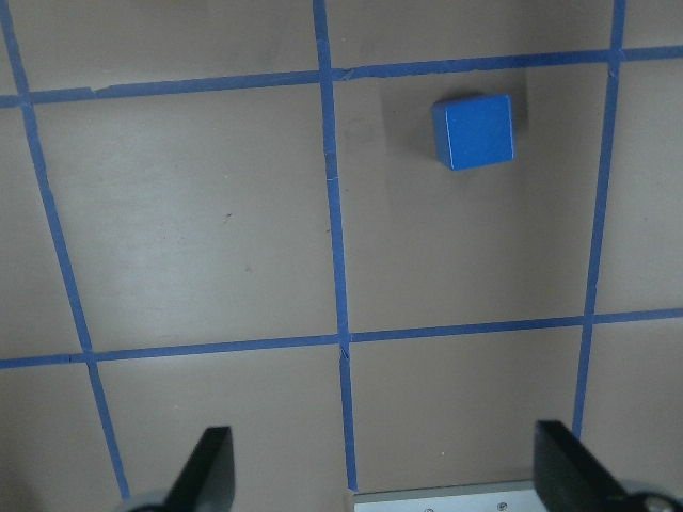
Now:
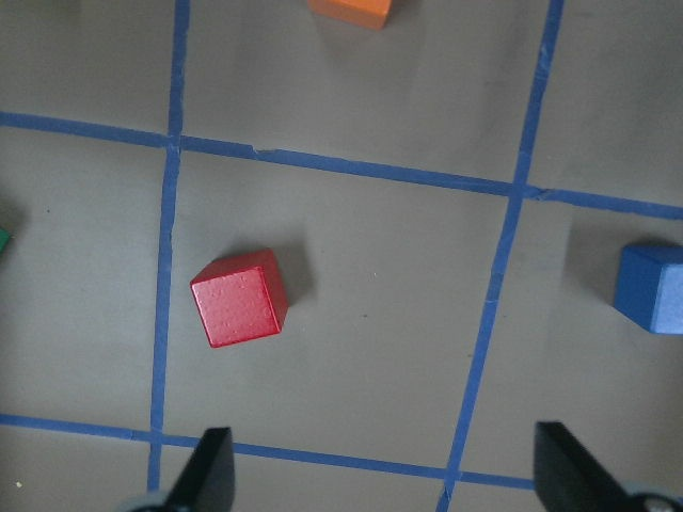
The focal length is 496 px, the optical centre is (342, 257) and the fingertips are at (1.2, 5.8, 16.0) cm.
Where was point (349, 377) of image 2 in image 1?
[232, 272]
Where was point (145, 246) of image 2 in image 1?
[29, 195]
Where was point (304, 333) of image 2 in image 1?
[183, 241]
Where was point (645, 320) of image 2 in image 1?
[449, 163]
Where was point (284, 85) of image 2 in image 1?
[100, 28]
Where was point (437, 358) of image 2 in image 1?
[301, 240]
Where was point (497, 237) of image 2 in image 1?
[320, 121]
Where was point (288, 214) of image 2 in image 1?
[139, 141]
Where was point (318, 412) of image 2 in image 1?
[216, 308]
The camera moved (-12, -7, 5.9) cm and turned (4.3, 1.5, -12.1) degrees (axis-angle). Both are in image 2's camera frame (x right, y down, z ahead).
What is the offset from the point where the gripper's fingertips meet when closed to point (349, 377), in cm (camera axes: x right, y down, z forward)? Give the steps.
Match in image 1: (232, 272)
Lens distortion: small
With the camera's turn undone = (232, 272) rotated by (-4.3, -1.5, 12.1) degrees = (213, 284)
Disparity in x = 213 - 349 = -136 px
Pixels from centre = 213 - 342 = -129 px
Depth = (focal length * move right - pixels from centre * move ahead) / disparity = (496 * (-12) - (-129) * 5.9) / (-136) = (-5952 - (-761.1)) / (-136) = -5190.9 / (-136) = 38.2 cm
Right of the camera = (x - centre x) * depth / focal length = (349 - 342) * 38.2 / 496 = 0.5 cm
Down from the camera = (y - centre y) * depth / focal length = (377 - 257) * 38.2 / 496 = 9.2 cm
From the fingertips = (right, down, depth) - fingertips = (0.5, 9.2, 38.2) - (1.2, 5.8, 16.0) = (-0.7, 3.4, 22.2) cm
Is that point where the fingertips would close? no
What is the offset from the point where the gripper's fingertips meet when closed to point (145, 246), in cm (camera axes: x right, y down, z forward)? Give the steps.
Match in image 1: (29, 195)
Lens distortion: small
With the camera's turn undone = (29, 195) rotated by (-4.3, -1.5, 12.1) degrees = (31, 166)
Disparity in x = 31 - 145 = -114 px
Pixels from centre = 31 - 342 = -311 px
Depth = (focal length * move right - pixels from centre * move ahead) / disparity = (496 * (-12) - (-311) * 5.9) / (-114) = (-5952 - (-1834.9)) / (-114) = -4117.1 / (-114) = 36.1 cm
Right of the camera = (x - centre x) * depth / focal length = (145 - 342) * 36.1 / 496 = -14.3 cm
Down from the camera = (y - centre y) * depth / focal length = (246 - 257) * 36.1 / 496 = -0.8 cm
From the fingertips = (right, down, depth) - fingertips = (-14.3, -0.8, 36.1) - (1.2, 5.8, 16.0) = (-15.5, -6.6, 20.1) cm
Is that point where the fingertips would close? no
